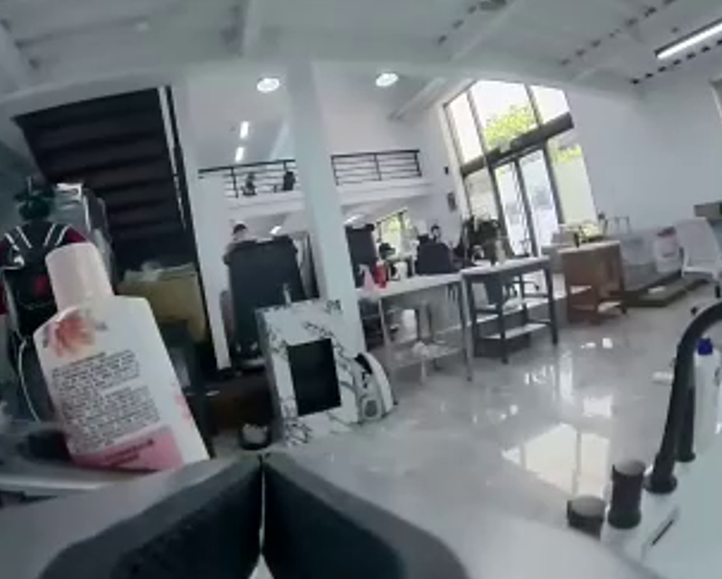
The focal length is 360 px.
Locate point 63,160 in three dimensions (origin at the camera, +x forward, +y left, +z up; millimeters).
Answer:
(2459, 2697, 1226)

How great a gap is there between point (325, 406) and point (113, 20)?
295.7 cm

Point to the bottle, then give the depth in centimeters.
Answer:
(108, 358), 13.8 centimeters

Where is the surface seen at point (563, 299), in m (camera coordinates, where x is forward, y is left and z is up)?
(3.969, -2.269, -0.112)

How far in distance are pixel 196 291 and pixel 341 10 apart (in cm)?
245.0

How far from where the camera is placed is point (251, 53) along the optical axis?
2.383 m

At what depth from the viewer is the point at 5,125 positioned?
1834 mm

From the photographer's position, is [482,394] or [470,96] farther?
[470,96]

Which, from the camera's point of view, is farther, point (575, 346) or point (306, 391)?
point (575, 346)

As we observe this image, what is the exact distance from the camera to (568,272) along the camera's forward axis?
12.754 feet

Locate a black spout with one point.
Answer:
[682,387]

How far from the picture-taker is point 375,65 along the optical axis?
9.481 feet

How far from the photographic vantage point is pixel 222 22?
2.147 meters

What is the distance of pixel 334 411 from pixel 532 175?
503.8cm

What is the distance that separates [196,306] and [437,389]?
1847mm

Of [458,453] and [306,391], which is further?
[306,391]

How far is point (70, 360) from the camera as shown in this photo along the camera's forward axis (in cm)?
13.0

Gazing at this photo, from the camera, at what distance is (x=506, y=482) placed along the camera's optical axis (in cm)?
138.5

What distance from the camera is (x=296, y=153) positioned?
2594mm
